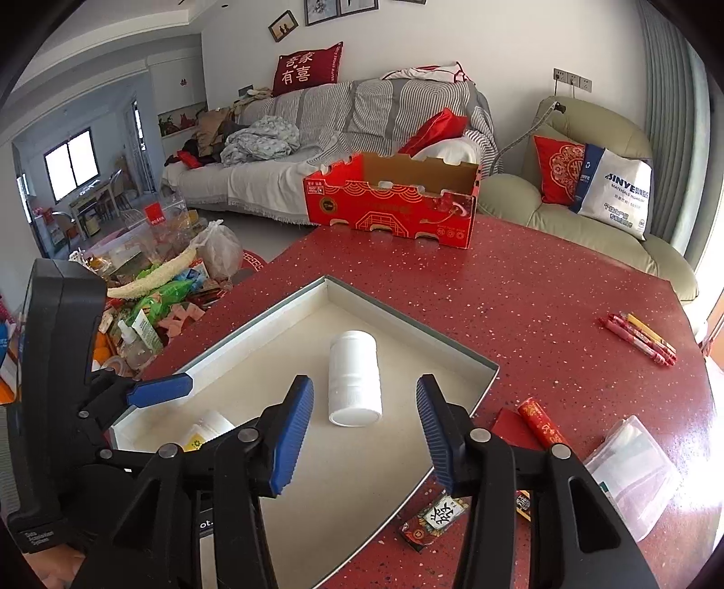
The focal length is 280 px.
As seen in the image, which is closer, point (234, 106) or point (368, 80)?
point (368, 80)

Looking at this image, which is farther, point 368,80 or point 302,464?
point 368,80

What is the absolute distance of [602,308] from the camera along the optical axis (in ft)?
0.969

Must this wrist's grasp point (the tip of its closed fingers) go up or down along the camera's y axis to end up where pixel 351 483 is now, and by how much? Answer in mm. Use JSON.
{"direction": "down", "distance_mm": 88}

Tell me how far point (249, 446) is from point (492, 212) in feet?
3.155

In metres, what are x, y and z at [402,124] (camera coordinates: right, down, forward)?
(0.220, -1.088, 1.362)

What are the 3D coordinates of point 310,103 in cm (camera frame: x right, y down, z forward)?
(-39.4, -149.6, 159.3)

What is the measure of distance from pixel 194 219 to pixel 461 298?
76.2 centimetres

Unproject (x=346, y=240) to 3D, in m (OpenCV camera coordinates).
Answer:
(-0.029, -0.113, 0.445)

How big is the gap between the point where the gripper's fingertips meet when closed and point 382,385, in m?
0.113

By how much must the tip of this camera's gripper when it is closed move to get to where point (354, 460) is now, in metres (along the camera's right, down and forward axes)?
(-0.009, 0.075, 0.058)

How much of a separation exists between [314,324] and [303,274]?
0.107 m

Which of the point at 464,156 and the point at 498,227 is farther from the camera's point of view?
the point at 464,156

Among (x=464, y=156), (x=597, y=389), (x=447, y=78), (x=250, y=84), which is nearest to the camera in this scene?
(x=597, y=389)

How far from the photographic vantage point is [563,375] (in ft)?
0.751

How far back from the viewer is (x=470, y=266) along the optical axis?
1.243ft

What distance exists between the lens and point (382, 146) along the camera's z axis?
4.786 ft

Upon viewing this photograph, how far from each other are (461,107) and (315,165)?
89.0cm

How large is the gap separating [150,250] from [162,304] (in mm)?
249

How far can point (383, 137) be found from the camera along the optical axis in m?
1.439

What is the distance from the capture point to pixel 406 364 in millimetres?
252

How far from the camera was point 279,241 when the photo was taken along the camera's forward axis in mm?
1482

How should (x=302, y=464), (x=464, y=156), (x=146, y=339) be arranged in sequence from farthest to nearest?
(x=464, y=156)
(x=146, y=339)
(x=302, y=464)

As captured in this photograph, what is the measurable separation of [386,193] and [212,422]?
0.378 m

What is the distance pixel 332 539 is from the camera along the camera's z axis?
0.461 ft

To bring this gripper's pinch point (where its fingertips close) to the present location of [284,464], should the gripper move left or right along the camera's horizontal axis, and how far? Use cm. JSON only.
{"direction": "left", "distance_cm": 2.5}

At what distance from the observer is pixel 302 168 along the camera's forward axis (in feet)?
4.219
